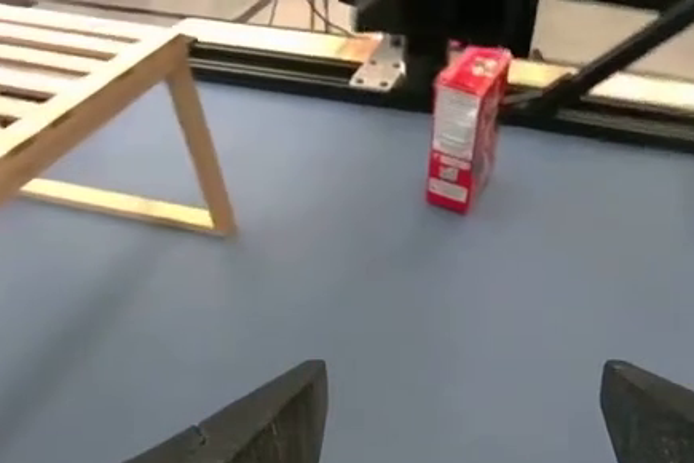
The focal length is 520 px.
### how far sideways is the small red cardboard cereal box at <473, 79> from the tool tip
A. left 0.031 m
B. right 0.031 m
B

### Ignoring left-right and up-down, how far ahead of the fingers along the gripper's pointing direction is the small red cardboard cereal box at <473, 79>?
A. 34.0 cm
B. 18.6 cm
A

